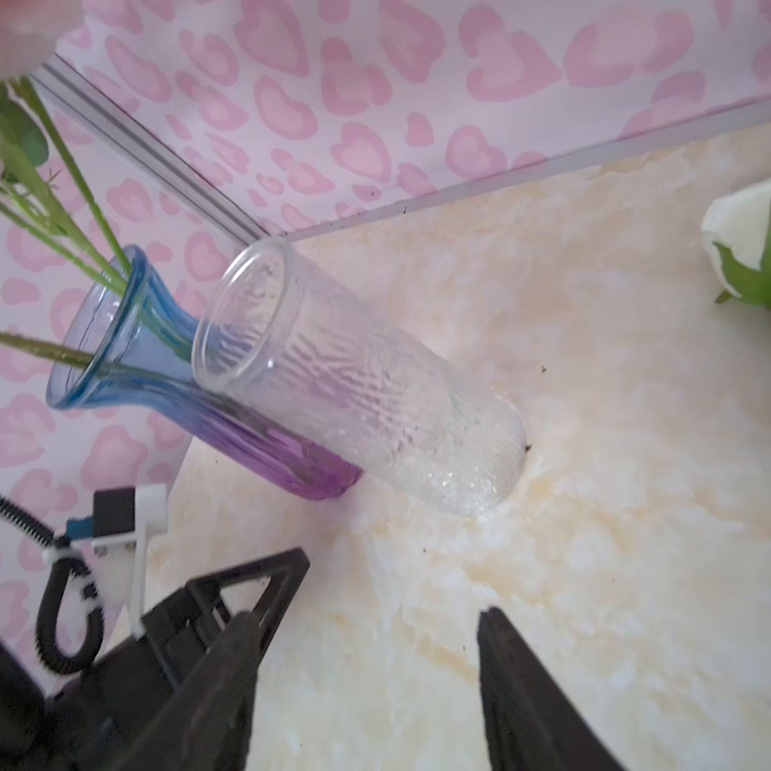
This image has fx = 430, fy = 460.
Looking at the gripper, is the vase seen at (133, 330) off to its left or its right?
left

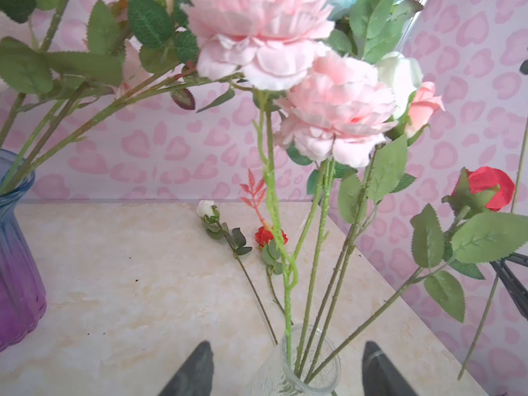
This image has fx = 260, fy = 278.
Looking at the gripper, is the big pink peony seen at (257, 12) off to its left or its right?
left

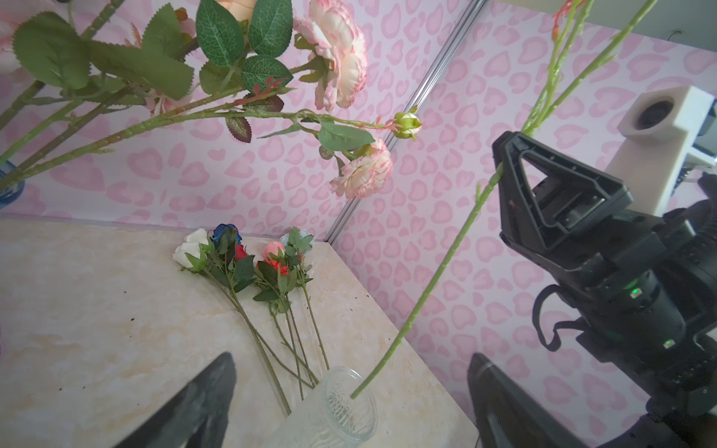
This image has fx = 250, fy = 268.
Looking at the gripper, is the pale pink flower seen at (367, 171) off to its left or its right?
right

